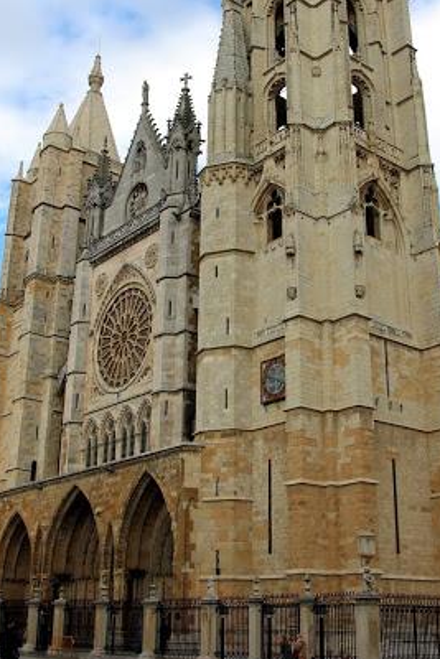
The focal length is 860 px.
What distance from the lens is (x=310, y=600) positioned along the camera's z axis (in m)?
20.3

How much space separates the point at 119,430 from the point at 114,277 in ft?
23.6

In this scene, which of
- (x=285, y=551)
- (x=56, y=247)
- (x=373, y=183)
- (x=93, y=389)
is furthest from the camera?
(x=56, y=247)

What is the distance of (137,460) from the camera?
103ft

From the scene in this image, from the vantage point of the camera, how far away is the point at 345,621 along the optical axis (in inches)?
911

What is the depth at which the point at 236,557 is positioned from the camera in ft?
91.7

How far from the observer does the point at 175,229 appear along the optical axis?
35.0m

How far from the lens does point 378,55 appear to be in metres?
35.3

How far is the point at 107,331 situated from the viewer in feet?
126

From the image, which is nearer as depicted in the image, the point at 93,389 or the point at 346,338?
the point at 346,338

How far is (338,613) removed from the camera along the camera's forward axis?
24132mm

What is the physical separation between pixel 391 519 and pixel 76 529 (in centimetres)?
1423

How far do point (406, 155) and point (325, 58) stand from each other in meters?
5.18

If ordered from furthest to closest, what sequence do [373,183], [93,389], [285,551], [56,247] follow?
[56,247]
[93,389]
[373,183]
[285,551]

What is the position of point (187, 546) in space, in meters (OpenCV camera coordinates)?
(-1.07, 7.05, 28.78)

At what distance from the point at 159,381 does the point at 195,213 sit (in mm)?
7240

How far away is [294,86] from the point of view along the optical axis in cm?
3113

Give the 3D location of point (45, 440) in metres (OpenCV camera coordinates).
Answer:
(-8.11, 5.13, 40.56)

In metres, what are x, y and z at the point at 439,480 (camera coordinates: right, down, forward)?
(7.32, 5.01, 29.11)

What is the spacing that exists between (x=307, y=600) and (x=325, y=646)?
4181 mm

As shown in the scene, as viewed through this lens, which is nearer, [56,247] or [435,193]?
[435,193]

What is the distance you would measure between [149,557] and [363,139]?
17.3m

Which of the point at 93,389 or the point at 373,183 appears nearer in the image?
the point at 373,183
